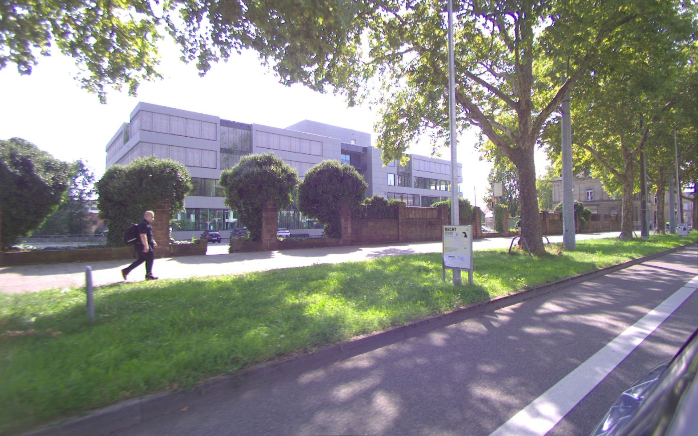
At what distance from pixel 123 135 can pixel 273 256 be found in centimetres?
5037

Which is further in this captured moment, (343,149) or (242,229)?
(343,149)

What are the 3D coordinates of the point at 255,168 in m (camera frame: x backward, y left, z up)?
(-16.35, 4.03, 2.00)

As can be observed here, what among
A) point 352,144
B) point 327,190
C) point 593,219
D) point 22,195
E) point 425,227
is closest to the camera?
point 22,195

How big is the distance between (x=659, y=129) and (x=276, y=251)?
28990mm

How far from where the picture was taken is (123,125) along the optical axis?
172ft

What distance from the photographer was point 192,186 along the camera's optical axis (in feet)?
51.2

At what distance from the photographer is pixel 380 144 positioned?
23.2 meters

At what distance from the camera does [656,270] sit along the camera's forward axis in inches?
410

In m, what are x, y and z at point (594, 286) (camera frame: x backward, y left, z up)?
(-7.93, -5.49, -1.54)

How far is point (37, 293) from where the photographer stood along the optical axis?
6.38m

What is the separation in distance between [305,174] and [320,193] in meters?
1.34

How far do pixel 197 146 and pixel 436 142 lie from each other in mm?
36446

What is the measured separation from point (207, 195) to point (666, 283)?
1903 inches

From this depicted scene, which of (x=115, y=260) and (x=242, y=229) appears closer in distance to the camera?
(x=115, y=260)

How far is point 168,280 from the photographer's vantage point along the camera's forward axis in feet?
25.9

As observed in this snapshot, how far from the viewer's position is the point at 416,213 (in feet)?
79.0

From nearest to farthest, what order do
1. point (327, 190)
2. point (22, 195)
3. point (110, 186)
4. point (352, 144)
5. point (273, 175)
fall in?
point (22, 195) → point (110, 186) → point (273, 175) → point (327, 190) → point (352, 144)

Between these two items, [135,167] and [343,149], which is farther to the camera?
[343,149]

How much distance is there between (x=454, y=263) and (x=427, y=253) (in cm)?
617

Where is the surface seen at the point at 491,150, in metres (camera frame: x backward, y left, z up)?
(-26.65, -10.86, 4.48)

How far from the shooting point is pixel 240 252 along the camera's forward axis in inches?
596

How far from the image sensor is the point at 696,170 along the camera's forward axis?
42814 millimetres
